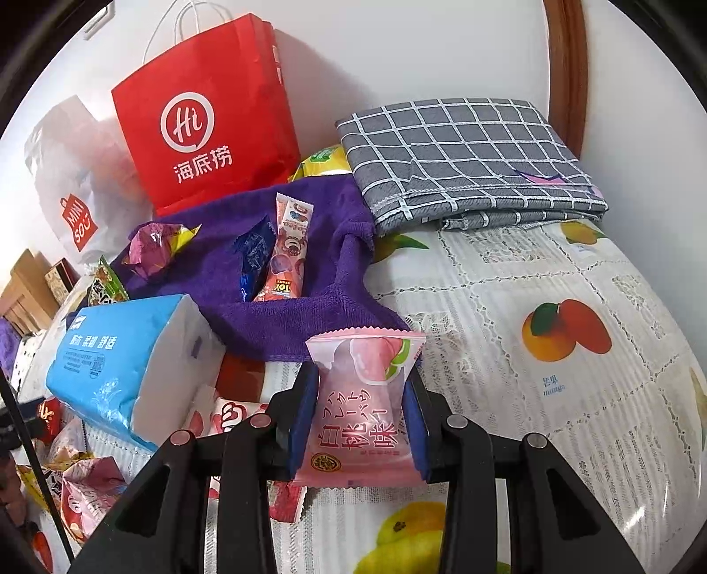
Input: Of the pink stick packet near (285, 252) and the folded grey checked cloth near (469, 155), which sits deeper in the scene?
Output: The folded grey checked cloth.
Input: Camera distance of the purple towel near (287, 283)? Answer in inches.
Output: 7.5 in.
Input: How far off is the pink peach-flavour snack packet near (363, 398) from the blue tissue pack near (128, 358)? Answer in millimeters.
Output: 119 mm.
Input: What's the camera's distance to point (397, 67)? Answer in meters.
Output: 0.290 m.
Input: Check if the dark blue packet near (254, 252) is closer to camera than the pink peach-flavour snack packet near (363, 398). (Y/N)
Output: N.
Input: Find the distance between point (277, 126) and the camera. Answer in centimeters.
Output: 27.0 cm.
